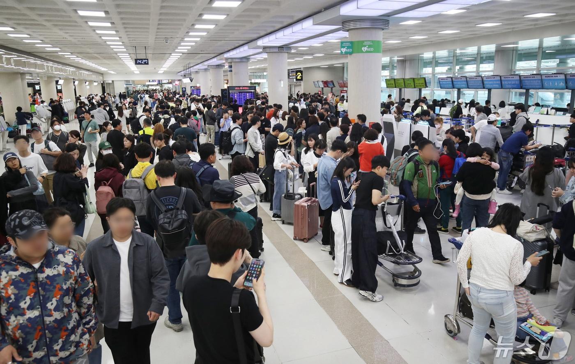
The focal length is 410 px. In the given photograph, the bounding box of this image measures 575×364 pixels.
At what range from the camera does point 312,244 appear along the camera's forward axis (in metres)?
6.77

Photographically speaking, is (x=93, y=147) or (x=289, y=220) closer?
(x=289, y=220)

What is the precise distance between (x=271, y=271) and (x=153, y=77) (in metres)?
61.2

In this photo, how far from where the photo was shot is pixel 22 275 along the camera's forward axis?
88.1 inches

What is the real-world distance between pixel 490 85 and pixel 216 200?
17775 mm

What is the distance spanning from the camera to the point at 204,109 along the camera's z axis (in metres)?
18.9

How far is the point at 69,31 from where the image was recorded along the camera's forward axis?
14.0 metres

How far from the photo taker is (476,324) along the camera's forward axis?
3.48m

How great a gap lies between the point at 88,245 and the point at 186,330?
1906 mm

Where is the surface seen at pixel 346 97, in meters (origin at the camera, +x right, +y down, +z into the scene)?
(3.58, -5.13, 25.05)

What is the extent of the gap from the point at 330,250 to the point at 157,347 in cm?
302

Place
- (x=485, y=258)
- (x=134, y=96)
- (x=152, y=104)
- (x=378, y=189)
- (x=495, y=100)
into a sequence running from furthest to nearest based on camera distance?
(x=134, y=96)
(x=152, y=104)
(x=495, y=100)
(x=378, y=189)
(x=485, y=258)

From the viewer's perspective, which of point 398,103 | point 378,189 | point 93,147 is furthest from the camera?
point 398,103

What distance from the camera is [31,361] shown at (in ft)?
7.61

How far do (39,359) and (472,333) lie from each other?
3.23m

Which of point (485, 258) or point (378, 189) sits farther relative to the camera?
point (378, 189)

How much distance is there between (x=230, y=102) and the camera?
63.1 ft

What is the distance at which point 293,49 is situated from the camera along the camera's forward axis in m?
22.4

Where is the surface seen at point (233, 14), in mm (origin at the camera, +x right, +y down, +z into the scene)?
(-1478, -4546, 11195)

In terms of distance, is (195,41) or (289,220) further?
(195,41)

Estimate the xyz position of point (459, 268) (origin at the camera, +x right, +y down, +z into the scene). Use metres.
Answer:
(1.47, 0.74, 3.52)

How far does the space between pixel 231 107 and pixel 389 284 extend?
41.2ft

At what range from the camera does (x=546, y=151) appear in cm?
582
